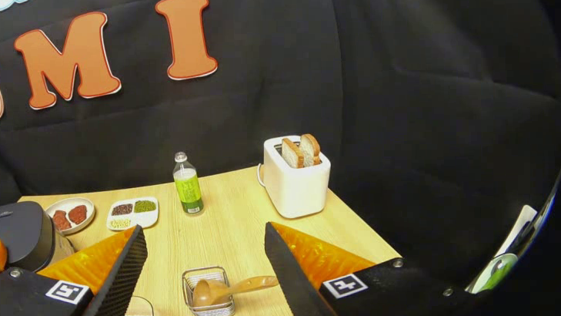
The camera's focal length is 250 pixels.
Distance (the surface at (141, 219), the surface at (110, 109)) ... 42 centimetres
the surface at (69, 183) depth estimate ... 69 centimetres
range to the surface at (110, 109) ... 65 centimetres
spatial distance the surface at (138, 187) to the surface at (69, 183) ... 30 centimetres
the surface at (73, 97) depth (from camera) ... 57 centimetres
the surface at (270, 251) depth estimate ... 15 centimetres
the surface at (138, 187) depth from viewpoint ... 77 centimetres
